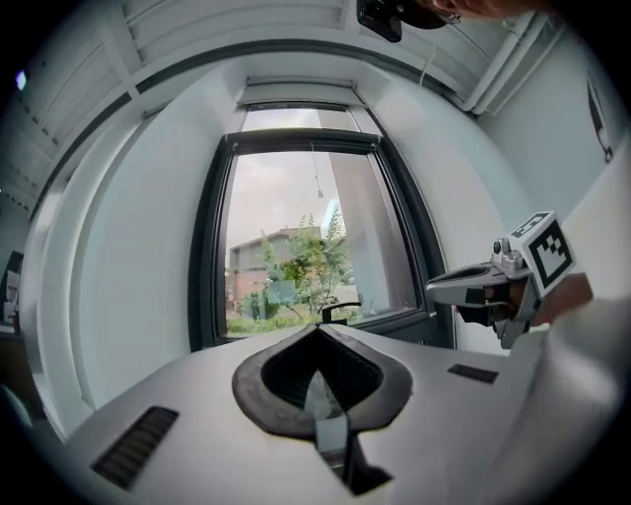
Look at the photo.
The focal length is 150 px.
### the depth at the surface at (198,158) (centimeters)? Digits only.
35.1

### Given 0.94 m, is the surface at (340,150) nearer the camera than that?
Yes

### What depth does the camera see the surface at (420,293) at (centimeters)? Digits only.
44.0

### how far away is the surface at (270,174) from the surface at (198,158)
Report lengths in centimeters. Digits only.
28.0

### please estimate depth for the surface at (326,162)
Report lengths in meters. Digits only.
0.608

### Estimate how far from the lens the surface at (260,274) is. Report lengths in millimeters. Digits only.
458

